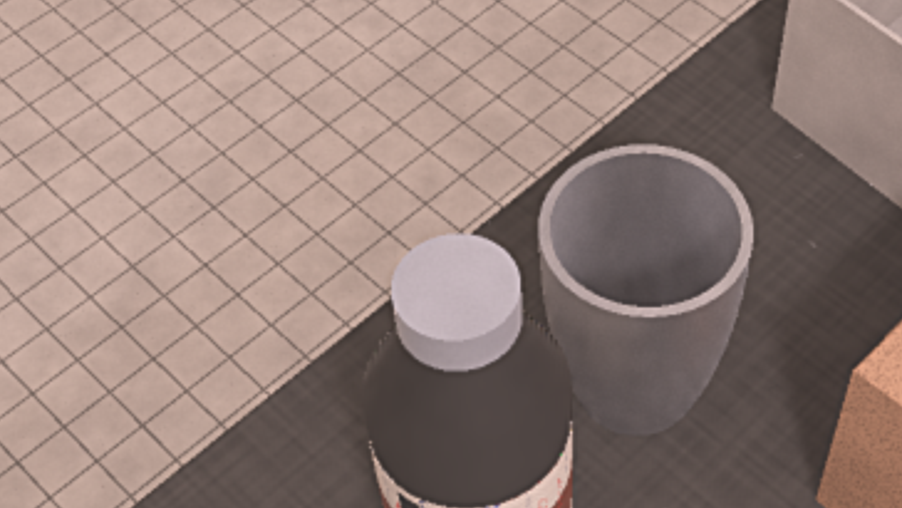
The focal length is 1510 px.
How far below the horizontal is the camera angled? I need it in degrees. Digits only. 54
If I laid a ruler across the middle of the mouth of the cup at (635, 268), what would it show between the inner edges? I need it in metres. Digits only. 0.056
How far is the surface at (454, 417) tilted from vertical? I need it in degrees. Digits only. 25
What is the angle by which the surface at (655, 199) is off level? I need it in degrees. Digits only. 88
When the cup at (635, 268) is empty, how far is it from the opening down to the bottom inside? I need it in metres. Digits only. 0.081
